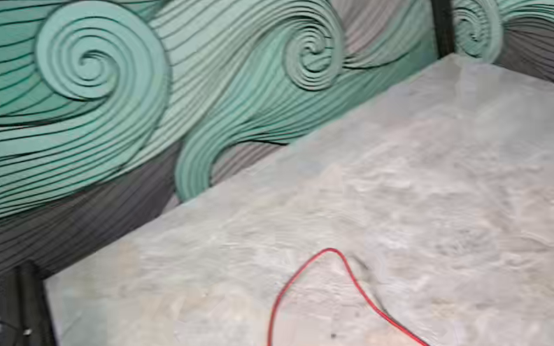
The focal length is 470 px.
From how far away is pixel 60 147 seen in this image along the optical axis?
705 mm

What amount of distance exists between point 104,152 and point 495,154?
1.719 ft

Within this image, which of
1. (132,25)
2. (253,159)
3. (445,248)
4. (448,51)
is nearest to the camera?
(445,248)

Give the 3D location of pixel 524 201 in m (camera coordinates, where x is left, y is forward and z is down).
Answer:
(-0.278, 0.481, 0.028)

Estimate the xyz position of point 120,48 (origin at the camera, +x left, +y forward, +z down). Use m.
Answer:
(0.184, 0.692, -0.144)

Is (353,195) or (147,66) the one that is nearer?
(353,195)

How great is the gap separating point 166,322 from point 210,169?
0.295m

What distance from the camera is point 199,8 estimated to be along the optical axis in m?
0.712

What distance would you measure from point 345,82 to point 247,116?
0.181m

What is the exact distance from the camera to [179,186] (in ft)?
2.572

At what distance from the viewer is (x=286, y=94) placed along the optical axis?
799 millimetres

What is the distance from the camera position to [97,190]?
0.740 metres

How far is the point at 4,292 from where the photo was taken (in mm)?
692

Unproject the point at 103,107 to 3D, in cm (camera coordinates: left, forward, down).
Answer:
(21.0, 70.8, -7.5)

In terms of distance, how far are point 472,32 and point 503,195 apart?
1.354ft

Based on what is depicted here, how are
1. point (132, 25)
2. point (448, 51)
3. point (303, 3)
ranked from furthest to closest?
point (448, 51) > point (303, 3) > point (132, 25)

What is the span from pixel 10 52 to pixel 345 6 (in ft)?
1.466

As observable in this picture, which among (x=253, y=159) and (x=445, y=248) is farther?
(x=253, y=159)

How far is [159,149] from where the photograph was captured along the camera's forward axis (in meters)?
0.753

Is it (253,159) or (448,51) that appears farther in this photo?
(448,51)

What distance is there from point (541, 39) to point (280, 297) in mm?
540

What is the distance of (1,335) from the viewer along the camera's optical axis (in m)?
0.622

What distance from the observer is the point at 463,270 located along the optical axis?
0.440 m
